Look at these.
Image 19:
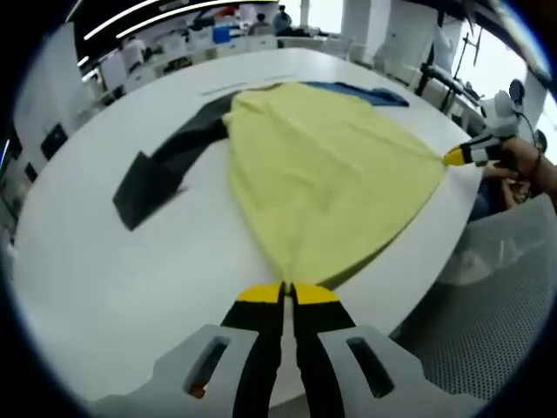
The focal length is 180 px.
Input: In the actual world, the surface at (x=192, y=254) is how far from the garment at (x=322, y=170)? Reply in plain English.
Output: Looks like 16.7 centimeters.
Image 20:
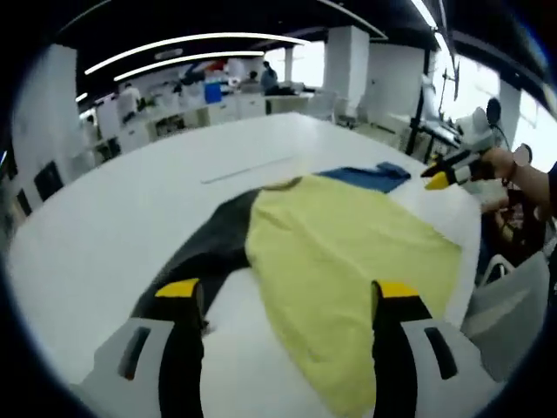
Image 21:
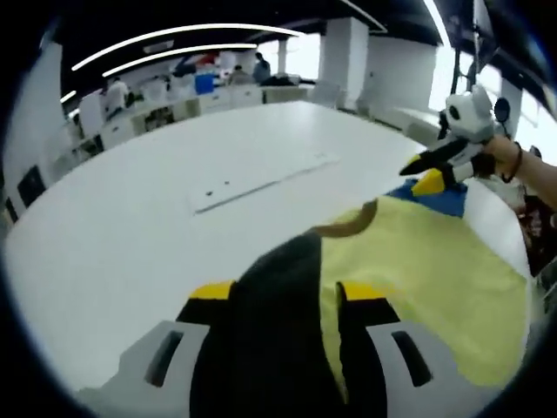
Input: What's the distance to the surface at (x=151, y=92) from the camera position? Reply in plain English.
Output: It's roughly 124.2 centimeters from the lens.
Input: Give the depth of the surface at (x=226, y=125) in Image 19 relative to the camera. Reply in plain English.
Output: I'd estimate 26.5 centimeters.
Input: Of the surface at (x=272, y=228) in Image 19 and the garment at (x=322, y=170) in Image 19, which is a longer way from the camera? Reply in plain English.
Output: The garment at (x=322, y=170) in Image 19 is the farther one.
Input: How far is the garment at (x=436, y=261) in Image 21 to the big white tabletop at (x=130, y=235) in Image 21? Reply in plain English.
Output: That's roughly 38.1 centimeters.
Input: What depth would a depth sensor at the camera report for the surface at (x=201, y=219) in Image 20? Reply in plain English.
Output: Roughly 31.8 centimeters from the viewpoint.
